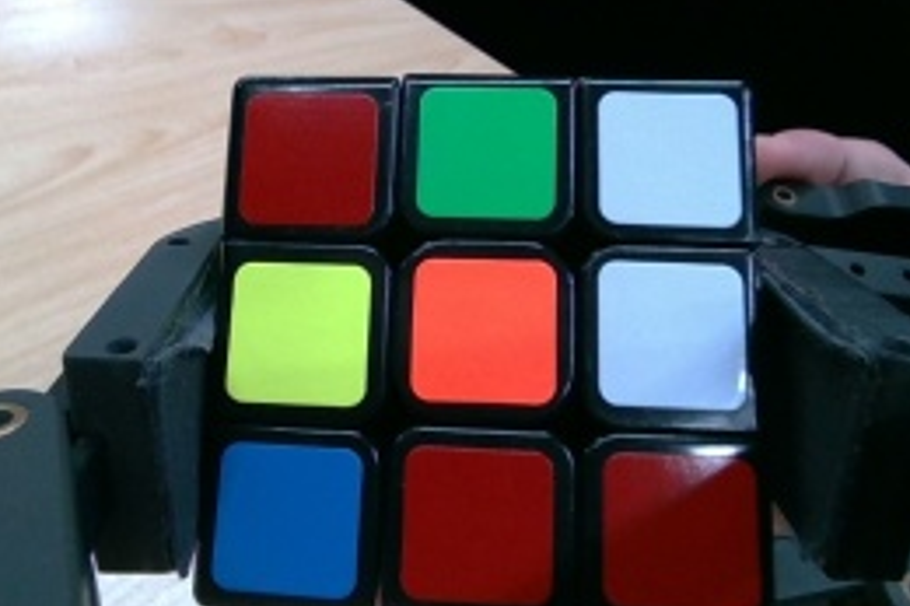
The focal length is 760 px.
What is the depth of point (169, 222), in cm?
29.9
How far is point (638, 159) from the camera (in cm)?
8.8
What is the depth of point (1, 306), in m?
0.240
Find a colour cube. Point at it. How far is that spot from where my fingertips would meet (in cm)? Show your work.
Where the fingertips would meet: at (460, 302), depth ≈ 11.2 cm
Colour cube: at (481, 415), depth ≈ 8.5 cm
Forward = object depth - fingertip depth = 8.5 - 11.2 = -2.7 cm
Right of the fingertips ≈ 0.0 cm
Down from the fingertips ≈ 1.1 cm
Total distance = √(forward² + right² + down²) = √((-2.7)² + 0.0² + 1.1²) = 2.9 cm
